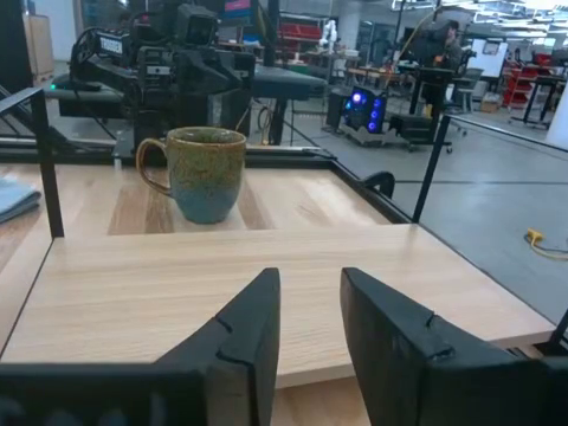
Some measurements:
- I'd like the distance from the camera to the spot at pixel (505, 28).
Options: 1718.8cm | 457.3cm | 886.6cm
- 457.3cm
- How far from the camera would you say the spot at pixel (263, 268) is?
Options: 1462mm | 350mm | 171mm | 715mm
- 350mm
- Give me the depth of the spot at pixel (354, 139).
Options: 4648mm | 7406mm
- 4648mm
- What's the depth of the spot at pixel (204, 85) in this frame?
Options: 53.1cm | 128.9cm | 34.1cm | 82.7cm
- 53.1cm
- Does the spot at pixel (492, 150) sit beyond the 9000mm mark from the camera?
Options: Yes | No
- No
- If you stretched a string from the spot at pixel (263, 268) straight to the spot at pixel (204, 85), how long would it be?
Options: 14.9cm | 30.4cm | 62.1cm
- 30.4cm
